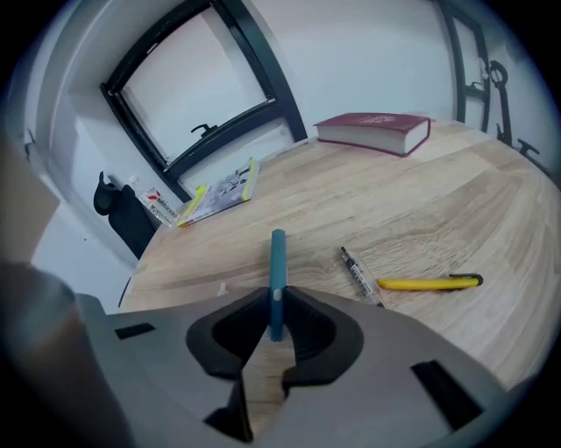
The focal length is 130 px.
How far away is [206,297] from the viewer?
0.153m

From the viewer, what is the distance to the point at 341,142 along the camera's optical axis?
0.994 ft

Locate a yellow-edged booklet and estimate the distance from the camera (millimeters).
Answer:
[220,193], 354 millimeters

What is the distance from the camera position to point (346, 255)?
116 millimetres

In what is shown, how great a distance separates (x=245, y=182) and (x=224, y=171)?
65.4 cm

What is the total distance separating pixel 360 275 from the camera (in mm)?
97

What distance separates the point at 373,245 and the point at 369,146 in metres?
0.250

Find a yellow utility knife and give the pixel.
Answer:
(429, 283)

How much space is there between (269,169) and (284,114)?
471 millimetres

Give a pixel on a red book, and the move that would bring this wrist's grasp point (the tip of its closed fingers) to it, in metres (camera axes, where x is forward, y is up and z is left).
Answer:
(372, 132), offset (0.098, 0.234, -0.199)

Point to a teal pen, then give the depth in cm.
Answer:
(278, 263), 12.0 cm

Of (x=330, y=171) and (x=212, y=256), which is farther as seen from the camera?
(x=330, y=171)

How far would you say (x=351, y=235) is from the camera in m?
0.134

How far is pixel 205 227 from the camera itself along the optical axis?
11.36 inches

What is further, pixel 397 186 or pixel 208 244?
pixel 208 244

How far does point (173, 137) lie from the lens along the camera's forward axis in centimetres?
64.6

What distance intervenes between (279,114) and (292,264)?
79.2cm

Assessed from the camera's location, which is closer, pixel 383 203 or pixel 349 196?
pixel 383 203

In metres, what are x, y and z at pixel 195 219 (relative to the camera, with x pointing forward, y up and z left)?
(0.327, 0.006, 0.226)

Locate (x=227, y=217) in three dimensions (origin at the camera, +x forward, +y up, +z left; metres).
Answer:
(0.274, 0.008, 0.110)

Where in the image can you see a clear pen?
(359, 274)

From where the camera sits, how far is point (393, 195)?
0.141m
